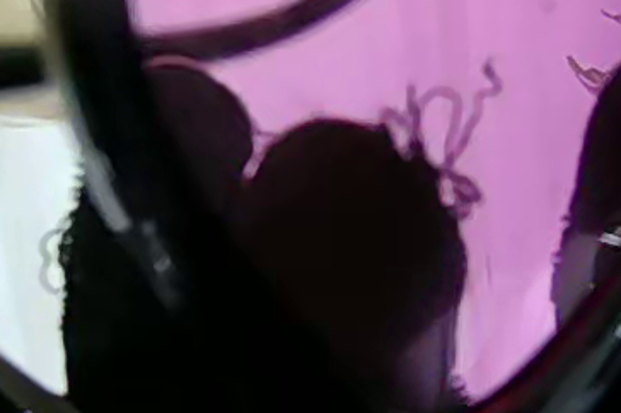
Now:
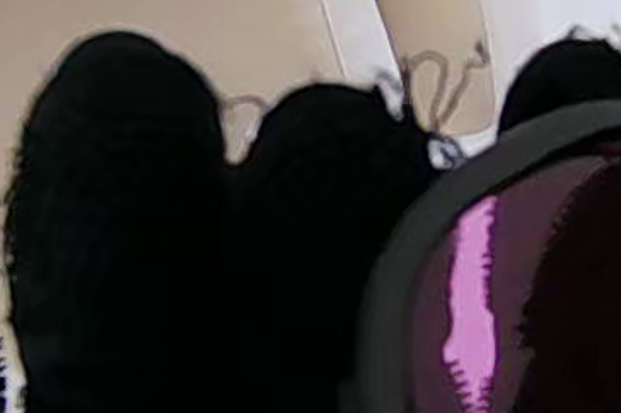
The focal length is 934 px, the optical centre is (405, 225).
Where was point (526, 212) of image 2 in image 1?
moved
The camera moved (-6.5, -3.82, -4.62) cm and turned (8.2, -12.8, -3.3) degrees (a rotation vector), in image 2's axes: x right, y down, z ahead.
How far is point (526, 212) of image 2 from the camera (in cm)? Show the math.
Match in image 1: it moved, so can't triangulate
Depth ≈ 9.2 cm
